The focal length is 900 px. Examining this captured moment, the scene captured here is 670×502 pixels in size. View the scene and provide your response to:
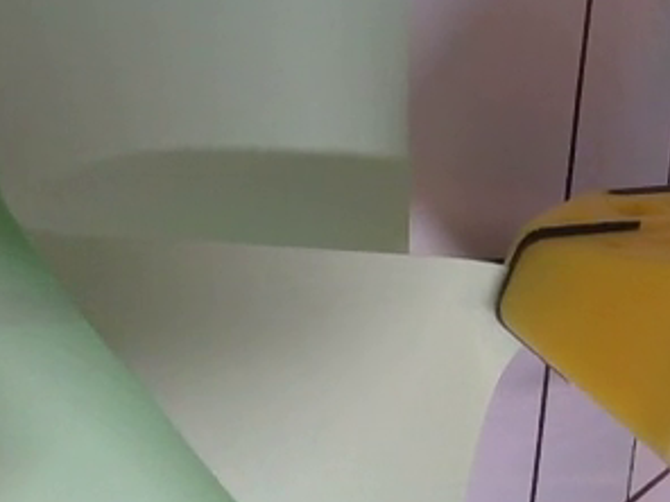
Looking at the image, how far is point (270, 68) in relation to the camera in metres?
0.144

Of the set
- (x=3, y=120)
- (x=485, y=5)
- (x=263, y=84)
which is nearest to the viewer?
(x=3, y=120)

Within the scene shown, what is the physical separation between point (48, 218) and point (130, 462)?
38mm

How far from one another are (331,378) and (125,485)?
4.7cm

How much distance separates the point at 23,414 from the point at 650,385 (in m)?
0.093

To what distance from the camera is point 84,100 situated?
117 mm

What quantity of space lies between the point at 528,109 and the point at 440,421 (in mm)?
81

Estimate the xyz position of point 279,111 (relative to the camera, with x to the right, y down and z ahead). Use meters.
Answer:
(-0.009, -0.022, 0.148)

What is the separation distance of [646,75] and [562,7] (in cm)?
7.5

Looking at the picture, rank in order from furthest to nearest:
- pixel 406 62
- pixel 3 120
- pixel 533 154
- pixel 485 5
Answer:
pixel 533 154
pixel 485 5
pixel 406 62
pixel 3 120

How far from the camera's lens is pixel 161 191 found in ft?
0.423

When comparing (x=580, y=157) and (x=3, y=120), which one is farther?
(x=580, y=157)

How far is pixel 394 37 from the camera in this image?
17.2 cm

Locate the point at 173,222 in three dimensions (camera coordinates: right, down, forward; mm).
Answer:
(-23, -4, 131)

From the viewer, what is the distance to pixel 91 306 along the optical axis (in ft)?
0.396

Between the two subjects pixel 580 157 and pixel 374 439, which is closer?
pixel 374 439

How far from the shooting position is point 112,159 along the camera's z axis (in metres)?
0.121

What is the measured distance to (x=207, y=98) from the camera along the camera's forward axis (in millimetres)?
134

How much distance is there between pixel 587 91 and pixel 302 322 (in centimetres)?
13.8

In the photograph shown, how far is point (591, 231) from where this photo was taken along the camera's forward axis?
15.3 cm

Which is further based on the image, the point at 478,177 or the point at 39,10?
the point at 478,177

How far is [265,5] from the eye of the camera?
14.2 cm

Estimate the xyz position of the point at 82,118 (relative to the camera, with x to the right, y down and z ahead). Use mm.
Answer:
(-32, -17, 117)
